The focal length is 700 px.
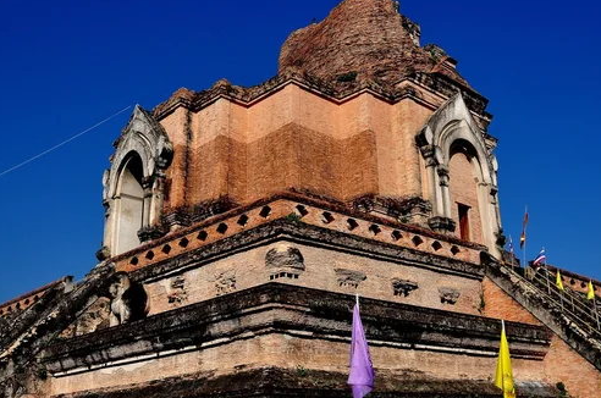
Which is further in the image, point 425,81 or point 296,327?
point 425,81

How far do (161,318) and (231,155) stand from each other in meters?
7.69

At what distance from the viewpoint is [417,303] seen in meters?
14.7

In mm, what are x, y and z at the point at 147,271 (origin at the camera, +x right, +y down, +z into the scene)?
(-3393, 1607, 15560)

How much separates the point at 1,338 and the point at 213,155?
7.04 meters

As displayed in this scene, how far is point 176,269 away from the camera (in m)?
14.9

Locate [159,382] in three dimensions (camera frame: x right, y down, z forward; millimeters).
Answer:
(-2299, 2996, 11498)

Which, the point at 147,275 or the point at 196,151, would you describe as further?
the point at 196,151

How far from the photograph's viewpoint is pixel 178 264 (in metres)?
14.8

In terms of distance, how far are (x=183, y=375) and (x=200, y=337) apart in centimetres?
74

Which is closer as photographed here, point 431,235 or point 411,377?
point 411,377

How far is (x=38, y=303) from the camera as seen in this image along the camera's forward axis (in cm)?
1618

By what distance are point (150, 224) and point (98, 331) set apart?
5887 mm

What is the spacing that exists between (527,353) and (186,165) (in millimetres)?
10238

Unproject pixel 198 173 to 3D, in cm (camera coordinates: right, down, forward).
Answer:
(-280, -69, 1920)

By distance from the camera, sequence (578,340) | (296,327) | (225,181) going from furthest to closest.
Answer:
1. (225,181)
2. (578,340)
3. (296,327)

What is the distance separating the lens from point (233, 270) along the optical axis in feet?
44.6

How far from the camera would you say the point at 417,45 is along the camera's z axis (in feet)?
74.0

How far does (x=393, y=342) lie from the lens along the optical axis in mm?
11625

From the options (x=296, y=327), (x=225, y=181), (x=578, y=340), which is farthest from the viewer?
(x=225, y=181)

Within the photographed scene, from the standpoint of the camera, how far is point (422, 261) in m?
15.2

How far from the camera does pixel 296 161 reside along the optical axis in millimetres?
17461

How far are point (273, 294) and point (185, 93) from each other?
1117 cm
